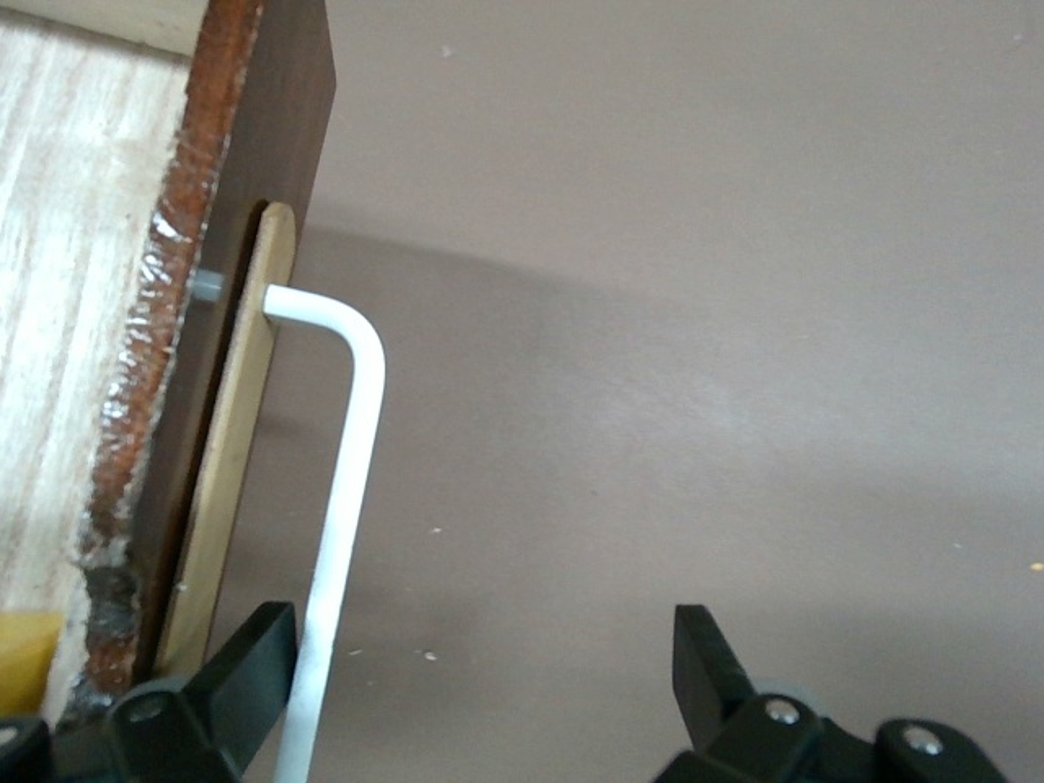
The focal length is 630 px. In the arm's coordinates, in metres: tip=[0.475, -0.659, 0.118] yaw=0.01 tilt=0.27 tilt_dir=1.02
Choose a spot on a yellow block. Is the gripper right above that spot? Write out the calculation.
Yellow block: pixel (26, 632)
Going straight down, the gripper lands at: (465, 575)
Gap right in the image ≈ -0.106 m
Gap up in the image ≈ 0.008 m, after correcting for the viewing angle (in raw pixels, the point is below the landing spot)
Image right, in the arm's axes = (cos(yaw), sin(yaw)) = (cos(0.01), sin(0.01)) = (1.000, 0.010)
Image up, in the arm's axes = (-sin(yaw), cos(yaw)) = (-0.010, 1.000)
Move = gap right × image right + gap up × image up = -0.106 × (1.000, 0.010) + 0.008 × (-0.010, 1.000) = (-0.106, 0.007) m
Goal = tip + move = (0.475, -0.659) + (-0.106, 0.007) = (0.369, -0.652) m
Length of the move = √((-0.106)² + 0.007²) = 0.106 m
Lined up (within 0.02 m)? 0.106 ≥ 0.02, so no
